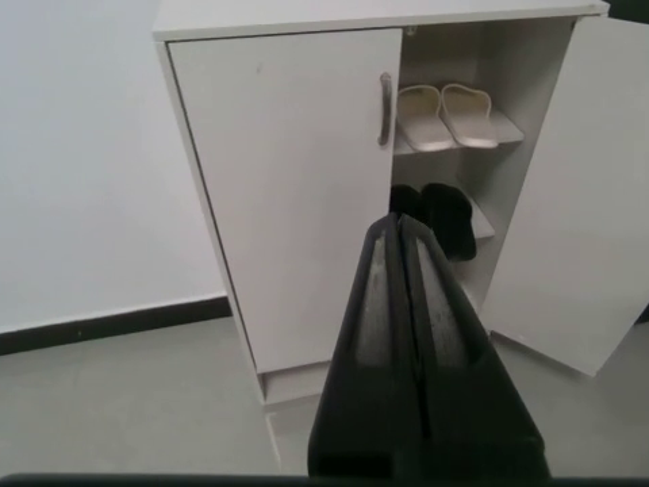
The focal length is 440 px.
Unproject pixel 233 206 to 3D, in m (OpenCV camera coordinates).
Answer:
(-0.108, -0.044, 0.542)

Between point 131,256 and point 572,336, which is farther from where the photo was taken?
point 131,256

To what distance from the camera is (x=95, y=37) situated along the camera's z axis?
646 mm

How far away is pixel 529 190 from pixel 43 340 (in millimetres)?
1026

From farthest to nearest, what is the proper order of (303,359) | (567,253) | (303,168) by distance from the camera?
(303,359), (567,253), (303,168)

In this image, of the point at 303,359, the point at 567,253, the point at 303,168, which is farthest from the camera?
the point at 303,359

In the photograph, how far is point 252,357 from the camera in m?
0.767

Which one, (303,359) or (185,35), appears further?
(303,359)

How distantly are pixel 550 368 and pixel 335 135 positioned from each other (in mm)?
789

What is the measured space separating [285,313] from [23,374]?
0.662 m

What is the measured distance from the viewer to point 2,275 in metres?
0.888

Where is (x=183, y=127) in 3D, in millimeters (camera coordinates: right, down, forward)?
(-141, -116, 459)

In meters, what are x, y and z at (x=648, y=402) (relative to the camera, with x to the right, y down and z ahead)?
(0.707, 0.348, 0.900)

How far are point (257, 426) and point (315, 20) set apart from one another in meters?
0.754

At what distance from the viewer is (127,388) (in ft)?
3.135

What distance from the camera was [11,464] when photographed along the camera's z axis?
0.859 m

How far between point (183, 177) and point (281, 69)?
1.386ft

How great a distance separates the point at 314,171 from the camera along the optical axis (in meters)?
0.536

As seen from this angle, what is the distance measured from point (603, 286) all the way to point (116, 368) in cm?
96.2

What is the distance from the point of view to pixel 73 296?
0.956 m

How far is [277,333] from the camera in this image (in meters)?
0.735

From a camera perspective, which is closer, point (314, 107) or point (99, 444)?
point (314, 107)

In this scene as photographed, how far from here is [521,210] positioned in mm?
662
